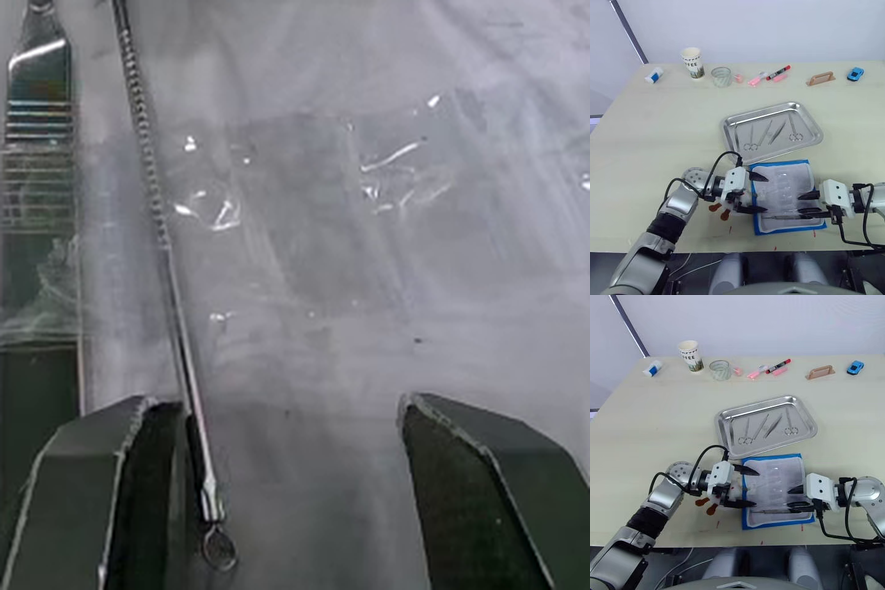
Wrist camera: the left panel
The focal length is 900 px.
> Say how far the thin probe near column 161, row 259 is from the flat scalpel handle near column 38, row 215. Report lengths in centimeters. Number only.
1.8
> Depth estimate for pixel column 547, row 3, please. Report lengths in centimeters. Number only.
15.0
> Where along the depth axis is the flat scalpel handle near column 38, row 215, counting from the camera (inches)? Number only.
4.7
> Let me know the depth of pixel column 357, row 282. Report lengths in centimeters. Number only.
12.2
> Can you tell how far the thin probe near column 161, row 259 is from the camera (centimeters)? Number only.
11.9
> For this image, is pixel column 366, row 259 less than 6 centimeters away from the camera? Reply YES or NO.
NO.
